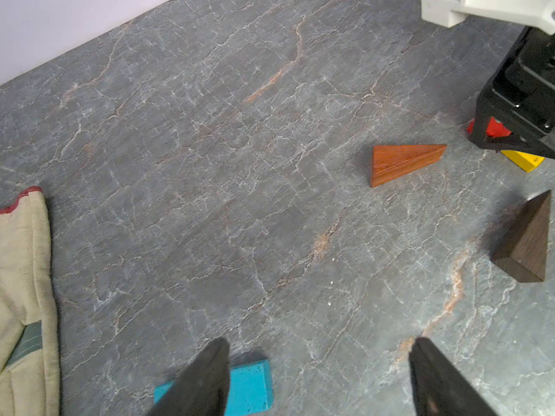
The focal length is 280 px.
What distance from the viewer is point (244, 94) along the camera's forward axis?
31.0cm

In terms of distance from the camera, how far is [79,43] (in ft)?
1.326

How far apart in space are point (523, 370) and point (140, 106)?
16.94 inches

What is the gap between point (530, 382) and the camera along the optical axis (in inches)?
7.06

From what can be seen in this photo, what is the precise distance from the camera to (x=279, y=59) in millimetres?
311

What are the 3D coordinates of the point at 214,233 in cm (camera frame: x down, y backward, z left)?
(2.2, -27.4, 5.7)

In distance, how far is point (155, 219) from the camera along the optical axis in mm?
296

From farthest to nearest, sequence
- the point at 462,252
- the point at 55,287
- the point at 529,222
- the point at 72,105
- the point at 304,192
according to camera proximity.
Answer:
the point at 72,105
the point at 55,287
the point at 304,192
the point at 462,252
the point at 529,222

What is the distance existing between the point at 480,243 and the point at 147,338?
0.295m

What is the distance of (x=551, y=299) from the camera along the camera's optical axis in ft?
0.612

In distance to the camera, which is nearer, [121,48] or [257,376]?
[257,376]

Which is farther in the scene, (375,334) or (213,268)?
(213,268)

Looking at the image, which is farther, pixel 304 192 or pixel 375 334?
pixel 304 192

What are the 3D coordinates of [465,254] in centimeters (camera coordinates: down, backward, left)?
(3.6, -21.0, -15.4)

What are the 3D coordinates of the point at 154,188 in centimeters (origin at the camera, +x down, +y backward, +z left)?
(-2.0, -30.7, 12.5)

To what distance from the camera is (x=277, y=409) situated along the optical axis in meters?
0.222

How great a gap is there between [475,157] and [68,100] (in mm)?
462

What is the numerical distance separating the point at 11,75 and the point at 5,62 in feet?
0.052

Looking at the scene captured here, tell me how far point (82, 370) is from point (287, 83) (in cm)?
31.7

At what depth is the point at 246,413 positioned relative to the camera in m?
0.214

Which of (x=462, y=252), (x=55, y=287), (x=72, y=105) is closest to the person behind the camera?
(x=462, y=252)

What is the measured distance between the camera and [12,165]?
0.367 meters

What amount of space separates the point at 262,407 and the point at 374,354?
9.0 centimetres
